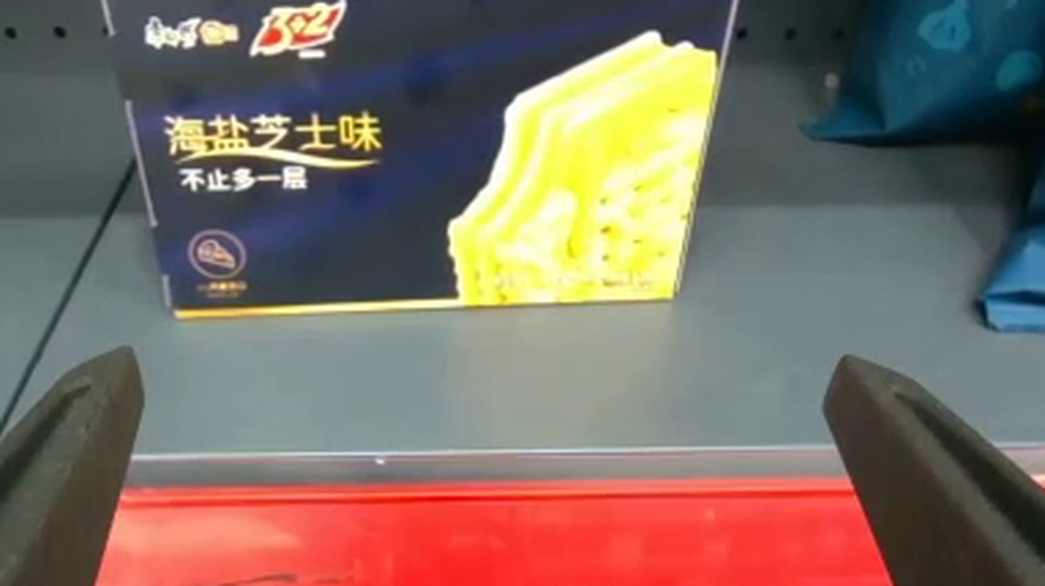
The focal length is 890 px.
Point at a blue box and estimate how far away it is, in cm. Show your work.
Position in the image: (429, 121)
Edges: (129, 126), (715, 105)
Span in the image = √((715 − 129)² + (126 − 105)²) = 586 px
Actual span ≈ 18.6 cm
Distance = focal length × actual span ÷ span in the image = 890 × 18.6 ÷ 586 = 28.2 cm
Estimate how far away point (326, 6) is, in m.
0.256
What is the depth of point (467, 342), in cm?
30.2
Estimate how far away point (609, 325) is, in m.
0.308
